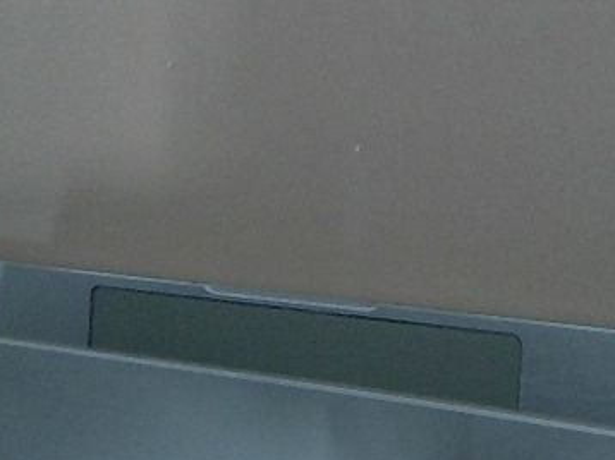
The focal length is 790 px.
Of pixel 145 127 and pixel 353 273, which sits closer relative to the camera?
pixel 353 273

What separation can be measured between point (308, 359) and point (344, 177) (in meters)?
0.055

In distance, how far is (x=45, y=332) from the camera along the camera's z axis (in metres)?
0.277

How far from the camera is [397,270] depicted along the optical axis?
9.18 inches

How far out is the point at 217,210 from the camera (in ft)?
0.836

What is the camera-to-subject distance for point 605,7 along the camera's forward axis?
0.675ft

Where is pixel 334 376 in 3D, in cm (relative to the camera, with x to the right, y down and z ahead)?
(0.8, 4.3, 23.8)

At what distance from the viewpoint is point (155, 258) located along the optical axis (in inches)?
10.42

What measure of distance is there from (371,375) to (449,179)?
61 millimetres

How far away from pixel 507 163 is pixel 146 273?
12.3cm

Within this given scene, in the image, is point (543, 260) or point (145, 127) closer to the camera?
point (543, 260)

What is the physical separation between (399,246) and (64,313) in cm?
11.7

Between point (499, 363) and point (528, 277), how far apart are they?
25 mm

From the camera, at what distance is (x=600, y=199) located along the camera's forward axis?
21.0 cm

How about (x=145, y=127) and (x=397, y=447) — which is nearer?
(x=397, y=447)

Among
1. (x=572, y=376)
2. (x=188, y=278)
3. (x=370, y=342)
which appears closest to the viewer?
(x=572, y=376)

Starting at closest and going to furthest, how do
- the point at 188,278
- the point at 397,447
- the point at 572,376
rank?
the point at 397,447 < the point at 572,376 < the point at 188,278

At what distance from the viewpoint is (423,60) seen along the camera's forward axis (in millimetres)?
226

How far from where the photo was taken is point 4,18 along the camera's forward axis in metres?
0.282

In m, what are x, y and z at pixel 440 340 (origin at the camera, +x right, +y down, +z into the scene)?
(0.038, 0.031, 0.225)

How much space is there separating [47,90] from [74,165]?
28 millimetres

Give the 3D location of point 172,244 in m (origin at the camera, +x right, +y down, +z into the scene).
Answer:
(-0.043, 0.005, 0.262)

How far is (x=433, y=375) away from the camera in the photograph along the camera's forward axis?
227 mm
